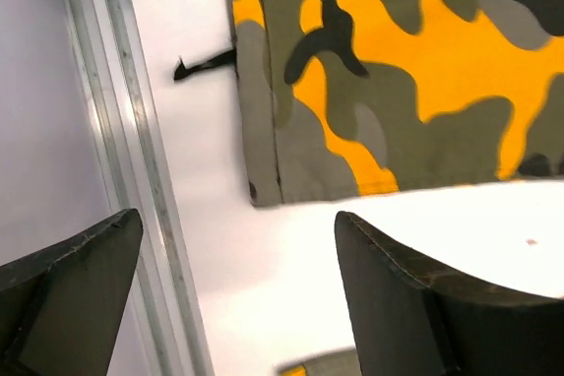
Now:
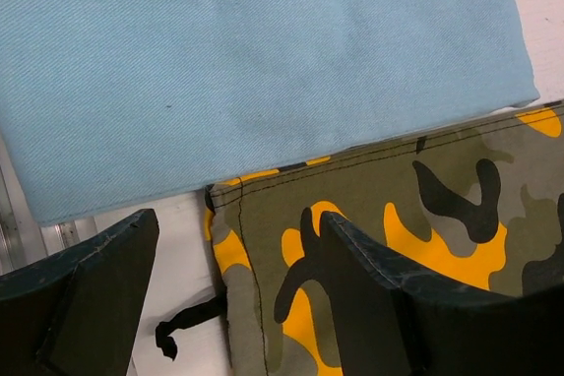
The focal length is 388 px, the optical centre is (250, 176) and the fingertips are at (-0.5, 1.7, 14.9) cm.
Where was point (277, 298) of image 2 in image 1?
[288, 61]
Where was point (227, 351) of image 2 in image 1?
[238, 96]
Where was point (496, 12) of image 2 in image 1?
out of view
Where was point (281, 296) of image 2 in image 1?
[293, 60]
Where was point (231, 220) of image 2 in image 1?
out of view
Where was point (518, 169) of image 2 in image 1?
out of view
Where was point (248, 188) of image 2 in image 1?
out of view
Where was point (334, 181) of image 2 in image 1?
out of view
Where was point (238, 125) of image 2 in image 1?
out of view
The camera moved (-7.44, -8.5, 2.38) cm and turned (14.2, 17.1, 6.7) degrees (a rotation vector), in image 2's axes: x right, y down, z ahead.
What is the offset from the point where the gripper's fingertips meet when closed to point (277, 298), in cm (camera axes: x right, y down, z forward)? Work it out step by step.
In image 1: (288, 61)
Lens distortion: small
Without the rotation = (288, 61) rotated by (-14.2, -17.1, -6.7) degrees = (164, 163)
Parallax in y = 163 - 298 = -135 px
Pixels from centre = 163 - 176 = -13 px
Depth = (focal length · move down - pixels from centre · move ahead) / parallax = (388 · (-8.5) - (-13) · 2.38) / (-135) = (-3298 - (-30.94)) / (-135) = -3267.06 / (-135) = 24.2 cm
Right of the camera = (x - centre x) · depth / focal length = (277 - 250) · 24.2 / 388 = 1.7 cm
Down from the camera = (y - centre y) · depth / focal length = (298 - 176) · 24.2 / 388 = 7.6 cm
Offset = (right, down, depth) - fingertips = (1.7, 7.6, 24.2) - (-0.5, 1.7, 14.9) = (2.2, 5.9, 9.3) cm
Between the fingers? no
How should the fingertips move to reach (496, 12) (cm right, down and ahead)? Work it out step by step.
In image 1: out of view, so can't triangulate
Depth by eye ≈ 26.5 cm
Right of the camera ≈ 17.1 cm
Down from the camera ≈ -11.4 cm
Offset = (right, down, depth) - fingertips = (17.1, -11.4, 26.5) - (-0.5, 1.7, 14.9) = (17.6, -13.1, 11.6) cm
Between the fingers? no
